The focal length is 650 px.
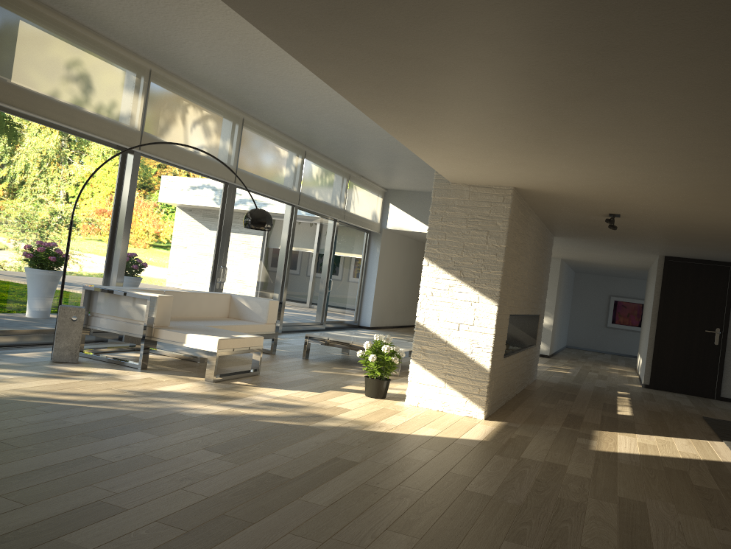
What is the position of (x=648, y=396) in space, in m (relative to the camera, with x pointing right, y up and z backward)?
(3.74, -1.60, -8.65)

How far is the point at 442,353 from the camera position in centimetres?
559

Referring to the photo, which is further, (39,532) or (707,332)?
(707,332)

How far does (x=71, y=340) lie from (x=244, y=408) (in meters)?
1.87

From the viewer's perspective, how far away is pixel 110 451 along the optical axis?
328 cm

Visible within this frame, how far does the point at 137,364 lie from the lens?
224 inches

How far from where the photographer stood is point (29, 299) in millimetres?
6107

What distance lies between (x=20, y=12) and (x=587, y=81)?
4938 millimetres

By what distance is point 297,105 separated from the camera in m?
8.02

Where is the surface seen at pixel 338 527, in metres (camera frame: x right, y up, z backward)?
(-0.11, -1.03, -2.67)

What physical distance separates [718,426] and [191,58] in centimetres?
659

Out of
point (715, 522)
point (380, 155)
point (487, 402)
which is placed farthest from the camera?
point (380, 155)

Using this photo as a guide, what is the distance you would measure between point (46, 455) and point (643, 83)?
3.13 metres

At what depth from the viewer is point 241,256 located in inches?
364

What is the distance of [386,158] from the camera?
10.7 metres

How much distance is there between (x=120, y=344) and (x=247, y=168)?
3.14 metres

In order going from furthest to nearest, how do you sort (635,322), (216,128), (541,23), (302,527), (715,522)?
1. (635,322)
2. (216,128)
3. (715,522)
4. (302,527)
5. (541,23)

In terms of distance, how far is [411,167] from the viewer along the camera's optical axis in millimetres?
11183

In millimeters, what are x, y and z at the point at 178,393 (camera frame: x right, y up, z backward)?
(-1395, -889, -4872)

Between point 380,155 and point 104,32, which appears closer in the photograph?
point 104,32

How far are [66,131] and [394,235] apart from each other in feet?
30.6

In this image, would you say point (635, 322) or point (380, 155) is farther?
point (635, 322)

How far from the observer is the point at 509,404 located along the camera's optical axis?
6.39 meters
